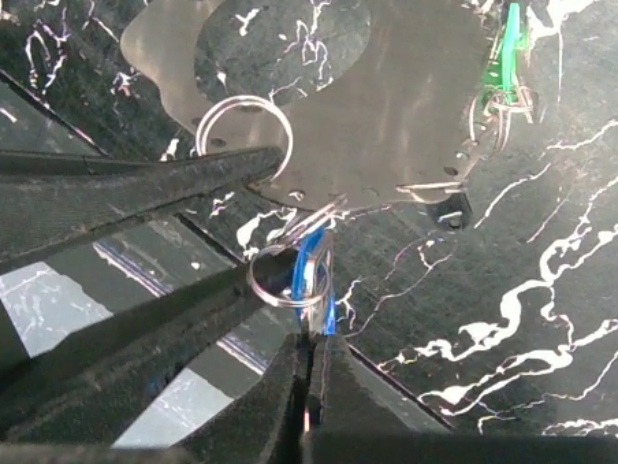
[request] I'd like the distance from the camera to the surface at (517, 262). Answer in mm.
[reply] 326
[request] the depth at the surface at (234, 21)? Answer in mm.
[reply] 306
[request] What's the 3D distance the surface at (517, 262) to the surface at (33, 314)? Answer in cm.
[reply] 38.9
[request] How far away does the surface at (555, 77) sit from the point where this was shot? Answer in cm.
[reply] 26.9
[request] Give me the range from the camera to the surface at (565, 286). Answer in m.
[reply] 0.324
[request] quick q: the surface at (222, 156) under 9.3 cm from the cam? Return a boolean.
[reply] false
